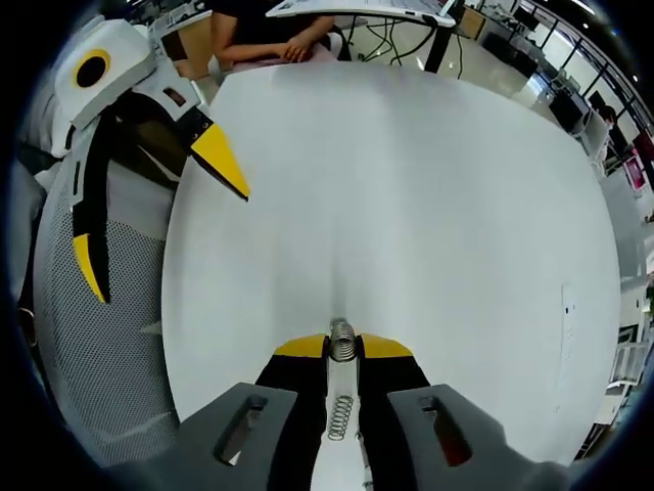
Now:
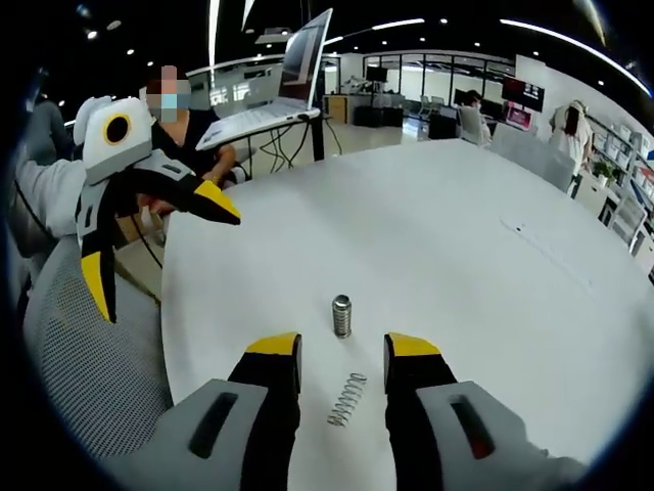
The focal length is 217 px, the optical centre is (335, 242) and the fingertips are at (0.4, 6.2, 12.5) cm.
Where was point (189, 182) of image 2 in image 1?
[190, 122]
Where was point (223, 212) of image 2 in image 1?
[224, 181]
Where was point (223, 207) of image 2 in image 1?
[224, 176]
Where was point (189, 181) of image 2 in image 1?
[191, 120]
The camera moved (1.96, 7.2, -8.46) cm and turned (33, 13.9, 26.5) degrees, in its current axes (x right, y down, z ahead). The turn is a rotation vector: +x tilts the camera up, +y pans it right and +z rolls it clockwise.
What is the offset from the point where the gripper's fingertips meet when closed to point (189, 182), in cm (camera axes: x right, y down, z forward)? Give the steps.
In image 1: (190, 122)
Lens distortion: large, but it has little effect on this depth
With the camera's turn undone = (190, 122) rotated by (-33, -13.9, -26.5) degrees = (92, 345)
Parallax in y = 345 - 182 = 163 px
Pixels from centre = 345 - 242 = 103 px
Depth = (focal length · move down - pixels from centre · move ahead) / parallax = (217 · 7.2 - 103 · (-8.46)) / 163 = (1562.4 - (-871.38)) / 163 = 2433.78 / 163 = 14.9 cm
Right of the camera ≈ -12.3 cm
Down from the camera ≈ -5.1 cm
Offset = (right, down, depth) - fingertips = (-12.3, -5.1, 14.9) - (0.4, 6.2, 12.5) = (-12.7, -11.3, 2.4) cm
Between the fingers? no
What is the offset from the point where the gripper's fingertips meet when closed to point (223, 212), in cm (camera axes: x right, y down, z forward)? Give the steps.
In image 1: (224, 181)
Lens distortion: large, but it has little effect on this depth
With the camera's turn undone = (224, 181) rotated by (-33, -13.9, -26.5) degrees = (145, 396)
Parallax in y = 396 - 212 = 184 px
Pixels from centre = 396 - 242 = 154 px
Depth = (focal length · move down - pixels from centre · move ahead) / parallax = (217 · 7.2 - 154 · (-8.46)) / 184 = (1562.4 - (-1302.84)) / 184 = 2865.24 / 184 = 15.6 cm
Right of the camera ≈ -9.0 cm
Down from the camera ≈ -2.4 cm
Offset = (right, down, depth) - fingertips = (-9.0, -2.4, 15.6) - (0.4, 6.2, 12.5) = (-9.4, -8.6, 3.1) cm
Between the fingers? no
